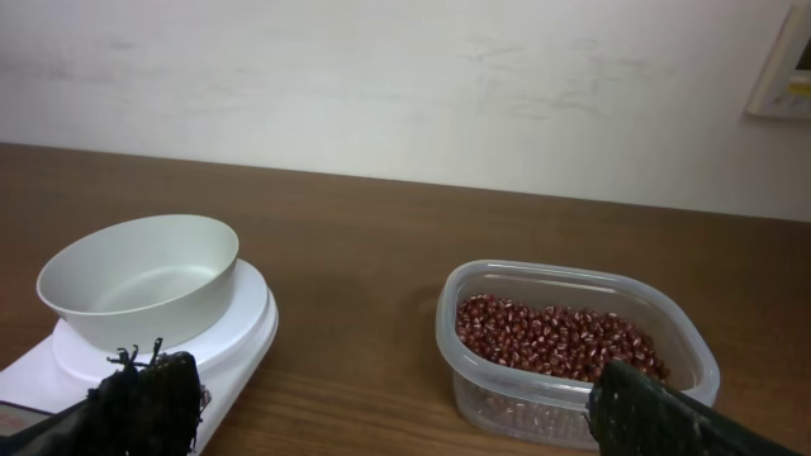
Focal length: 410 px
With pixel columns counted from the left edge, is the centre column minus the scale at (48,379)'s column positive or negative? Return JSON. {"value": "positive"}
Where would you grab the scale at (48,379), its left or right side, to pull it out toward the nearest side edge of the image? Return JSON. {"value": "left"}
